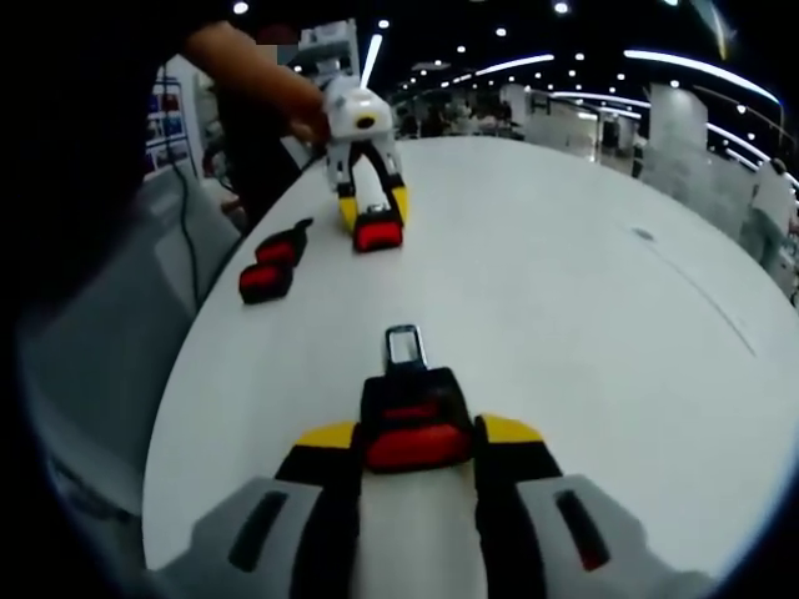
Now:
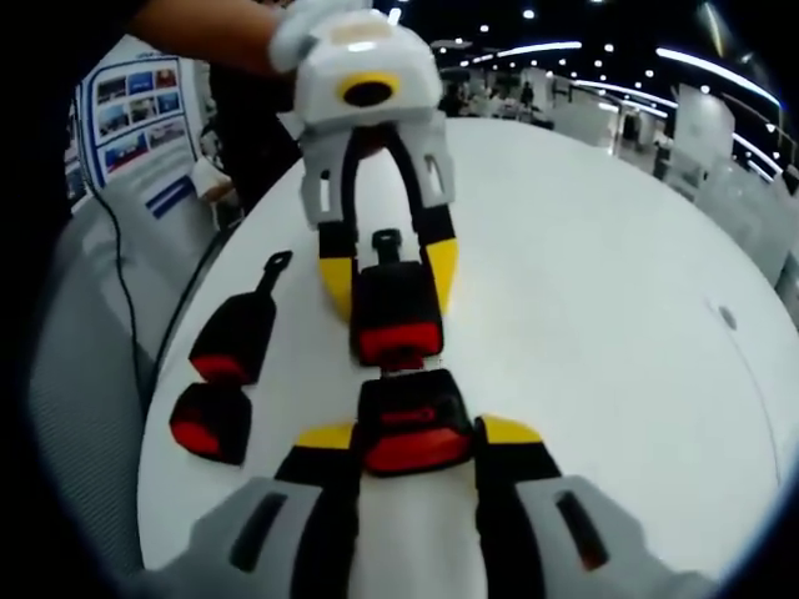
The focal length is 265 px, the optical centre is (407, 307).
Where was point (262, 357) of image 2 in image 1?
[304, 259]
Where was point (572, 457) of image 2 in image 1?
[491, 279]
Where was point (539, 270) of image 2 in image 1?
[475, 214]
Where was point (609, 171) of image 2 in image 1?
[562, 165]
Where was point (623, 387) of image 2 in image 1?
[530, 256]
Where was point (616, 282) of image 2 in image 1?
[533, 217]
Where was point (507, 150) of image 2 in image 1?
[472, 158]
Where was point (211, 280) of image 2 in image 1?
[253, 242]
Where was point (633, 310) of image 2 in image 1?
[545, 228]
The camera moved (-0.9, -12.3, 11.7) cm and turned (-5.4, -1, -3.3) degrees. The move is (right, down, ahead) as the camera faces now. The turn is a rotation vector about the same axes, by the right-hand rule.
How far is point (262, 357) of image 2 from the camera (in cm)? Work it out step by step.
Same point in image 1: (304, 259)
Lens distortion: too large to triangulate
Depth ≈ 16.3 cm
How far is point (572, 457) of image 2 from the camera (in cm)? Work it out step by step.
Same point in image 1: (491, 279)
Lens distortion: too large to triangulate
Depth ≈ 10.6 cm
